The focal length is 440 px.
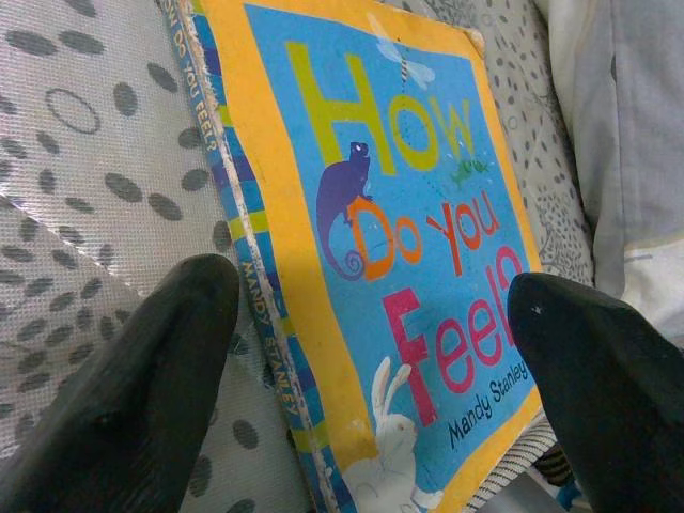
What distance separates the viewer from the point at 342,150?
13.6 cm

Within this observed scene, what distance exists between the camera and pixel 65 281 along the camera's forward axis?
0.087 m

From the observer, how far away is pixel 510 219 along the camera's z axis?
0.703ft

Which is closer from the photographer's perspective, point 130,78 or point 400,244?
point 130,78

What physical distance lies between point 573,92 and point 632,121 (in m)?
0.046

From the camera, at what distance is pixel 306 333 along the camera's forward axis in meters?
0.114

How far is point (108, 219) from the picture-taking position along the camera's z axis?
0.309ft

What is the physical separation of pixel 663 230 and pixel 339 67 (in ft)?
0.814

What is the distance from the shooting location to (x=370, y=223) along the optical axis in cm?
13.8

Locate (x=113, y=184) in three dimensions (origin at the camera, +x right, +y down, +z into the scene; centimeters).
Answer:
(-5.3, -1.6, 9.6)

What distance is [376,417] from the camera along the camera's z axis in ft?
0.405

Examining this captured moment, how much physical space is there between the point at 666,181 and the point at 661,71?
0.071m

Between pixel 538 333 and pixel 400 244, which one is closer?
pixel 538 333

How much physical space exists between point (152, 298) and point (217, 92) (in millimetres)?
62

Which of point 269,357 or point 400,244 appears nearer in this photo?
point 269,357

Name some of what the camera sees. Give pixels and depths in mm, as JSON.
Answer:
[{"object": "mattress", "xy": [84, 182], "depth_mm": 93}, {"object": "book", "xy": [397, 258], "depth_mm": 144}]

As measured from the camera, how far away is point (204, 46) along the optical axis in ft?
0.374

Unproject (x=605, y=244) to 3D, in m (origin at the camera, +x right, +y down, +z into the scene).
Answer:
(0.181, -0.007, 0.300)
